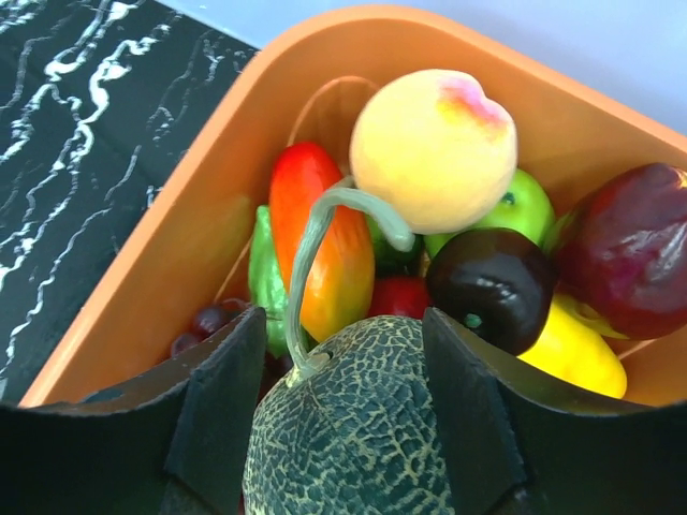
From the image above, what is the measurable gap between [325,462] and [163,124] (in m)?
0.326

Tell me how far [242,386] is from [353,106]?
0.190 metres

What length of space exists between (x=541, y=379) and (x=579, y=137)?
0.553 ft

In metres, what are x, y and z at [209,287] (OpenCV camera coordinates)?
(-0.082, 0.015, 0.251)

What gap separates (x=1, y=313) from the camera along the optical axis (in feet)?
1.061

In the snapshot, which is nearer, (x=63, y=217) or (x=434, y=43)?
(x=434, y=43)

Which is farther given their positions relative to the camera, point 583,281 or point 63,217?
point 63,217

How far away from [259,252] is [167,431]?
186mm

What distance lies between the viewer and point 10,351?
1.045ft

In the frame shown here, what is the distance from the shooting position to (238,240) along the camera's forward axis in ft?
0.840

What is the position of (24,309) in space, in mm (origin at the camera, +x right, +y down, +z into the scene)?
(-253, 37, 325)

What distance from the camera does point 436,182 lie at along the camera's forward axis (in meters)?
0.181

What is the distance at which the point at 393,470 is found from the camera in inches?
5.09

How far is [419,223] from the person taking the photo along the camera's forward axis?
0.646 ft

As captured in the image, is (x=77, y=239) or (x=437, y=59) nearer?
(x=437, y=59)

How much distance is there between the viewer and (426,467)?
128 mm

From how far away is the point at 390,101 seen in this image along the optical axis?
18.8cm

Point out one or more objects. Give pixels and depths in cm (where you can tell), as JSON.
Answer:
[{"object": "basket", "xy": [215, 193], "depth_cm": 20.2}, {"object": "melon", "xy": [354, 428], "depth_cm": 14.1}, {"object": "curled stem", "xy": [303, 267]}]
